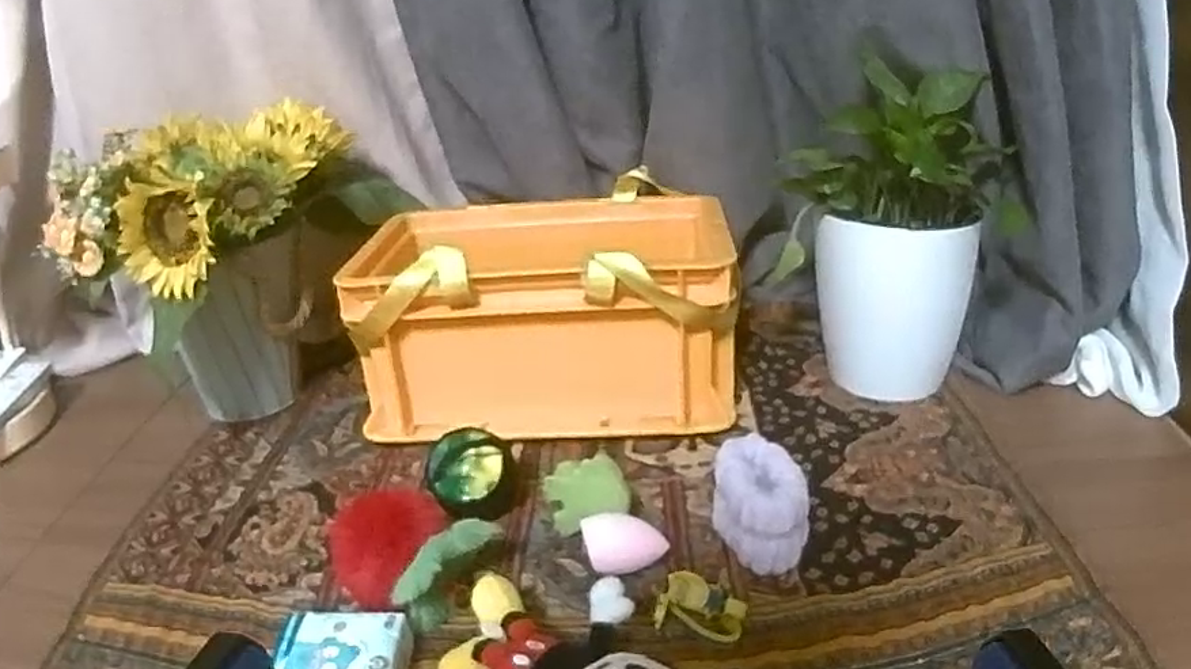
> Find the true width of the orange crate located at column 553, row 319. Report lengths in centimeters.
About 28.3 centimeters.
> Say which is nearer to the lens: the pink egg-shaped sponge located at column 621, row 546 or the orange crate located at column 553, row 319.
The pink egg-shaped sponge.
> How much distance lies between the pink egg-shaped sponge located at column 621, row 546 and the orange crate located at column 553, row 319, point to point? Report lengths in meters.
About 0.187 meters.
